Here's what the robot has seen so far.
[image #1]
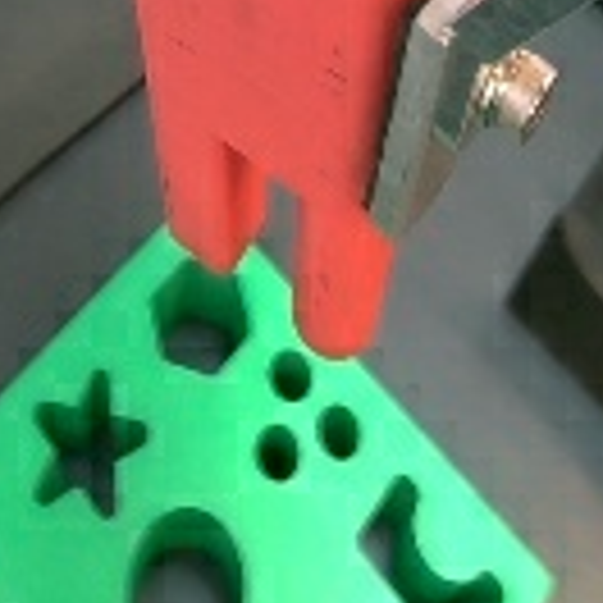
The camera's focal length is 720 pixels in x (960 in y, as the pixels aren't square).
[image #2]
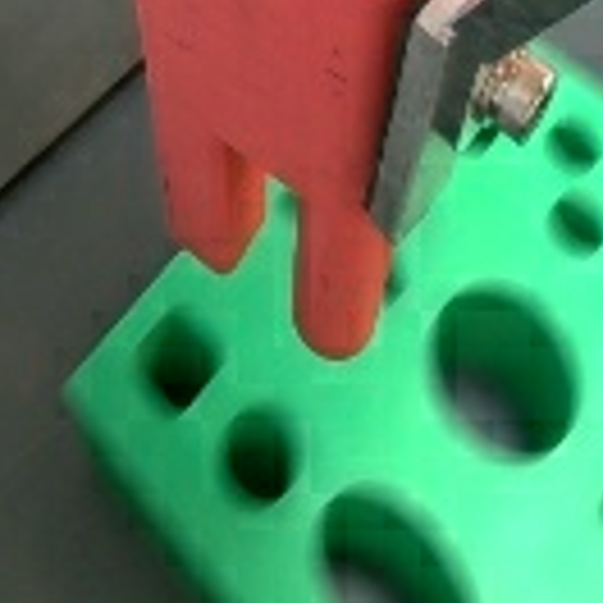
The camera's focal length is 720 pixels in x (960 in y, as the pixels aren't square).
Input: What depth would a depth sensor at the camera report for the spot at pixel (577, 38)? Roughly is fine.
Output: 41 cm
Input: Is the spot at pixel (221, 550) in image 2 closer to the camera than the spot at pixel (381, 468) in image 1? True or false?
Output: True
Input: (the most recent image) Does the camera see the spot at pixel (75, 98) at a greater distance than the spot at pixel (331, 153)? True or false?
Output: True
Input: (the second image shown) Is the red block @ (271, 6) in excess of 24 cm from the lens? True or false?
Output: False
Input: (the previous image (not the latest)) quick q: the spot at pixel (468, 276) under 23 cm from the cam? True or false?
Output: False
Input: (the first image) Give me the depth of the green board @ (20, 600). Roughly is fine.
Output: 31 cm
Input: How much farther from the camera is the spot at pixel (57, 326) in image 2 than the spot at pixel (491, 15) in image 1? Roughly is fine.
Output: 20 cm
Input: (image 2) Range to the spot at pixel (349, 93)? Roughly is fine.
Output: 12 cm
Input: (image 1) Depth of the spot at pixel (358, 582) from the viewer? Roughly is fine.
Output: 34 cm
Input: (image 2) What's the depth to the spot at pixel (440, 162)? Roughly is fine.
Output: 13 cm
